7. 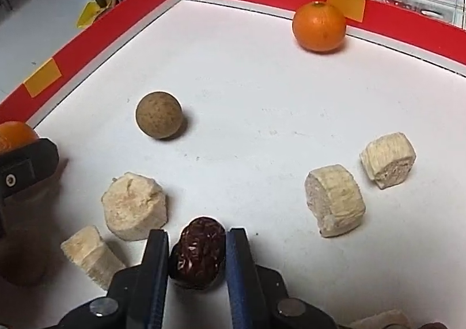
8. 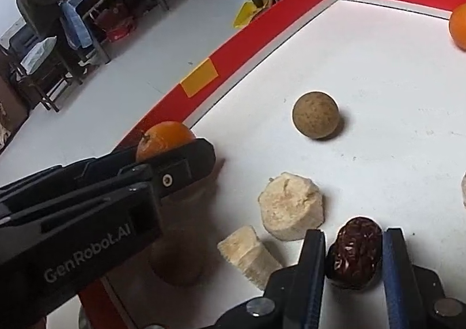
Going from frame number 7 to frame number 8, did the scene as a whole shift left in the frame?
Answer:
No.
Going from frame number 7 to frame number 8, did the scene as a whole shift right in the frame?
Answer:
Yes.
